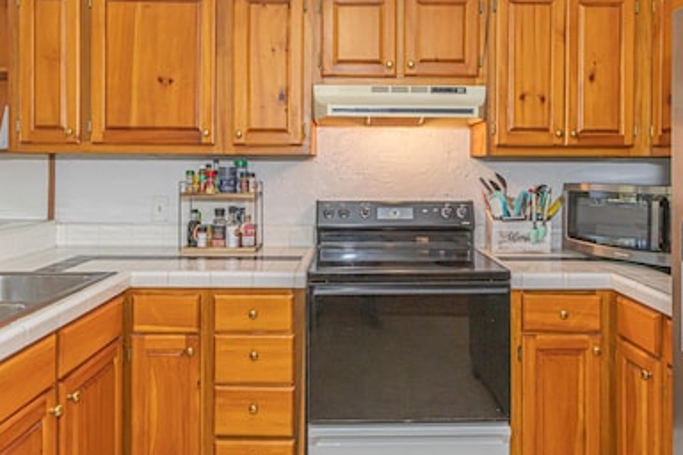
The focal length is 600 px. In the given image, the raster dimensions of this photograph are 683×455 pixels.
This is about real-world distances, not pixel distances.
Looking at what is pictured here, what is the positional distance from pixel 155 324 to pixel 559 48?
78.9 inches

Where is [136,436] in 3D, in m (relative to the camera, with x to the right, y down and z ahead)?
(-0.76, 0.77, 2.35)

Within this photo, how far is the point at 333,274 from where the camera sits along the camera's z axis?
87.7 inches

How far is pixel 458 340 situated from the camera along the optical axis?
7.37 ft

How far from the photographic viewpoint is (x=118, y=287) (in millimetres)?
2224

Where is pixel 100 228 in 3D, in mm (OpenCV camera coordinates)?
(-1154, -4, 2944)

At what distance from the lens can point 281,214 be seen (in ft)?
9.63

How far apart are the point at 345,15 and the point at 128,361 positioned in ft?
5.40

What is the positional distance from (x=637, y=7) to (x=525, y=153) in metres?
0.79

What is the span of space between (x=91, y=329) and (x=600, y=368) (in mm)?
1831

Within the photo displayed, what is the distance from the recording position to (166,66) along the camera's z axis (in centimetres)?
254

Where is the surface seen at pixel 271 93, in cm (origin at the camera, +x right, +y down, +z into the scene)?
(-30, -58, 255)

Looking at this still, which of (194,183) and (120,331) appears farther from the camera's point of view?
(194,183)

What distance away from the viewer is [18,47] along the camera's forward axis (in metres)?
2.54

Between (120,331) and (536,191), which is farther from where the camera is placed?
(536,191)

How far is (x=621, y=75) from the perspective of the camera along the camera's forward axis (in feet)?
8.23

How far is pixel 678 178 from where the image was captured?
4.72 ft

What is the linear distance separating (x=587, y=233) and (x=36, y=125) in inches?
95.9

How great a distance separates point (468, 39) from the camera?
8.26 ft

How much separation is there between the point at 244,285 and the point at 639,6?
2035 mm
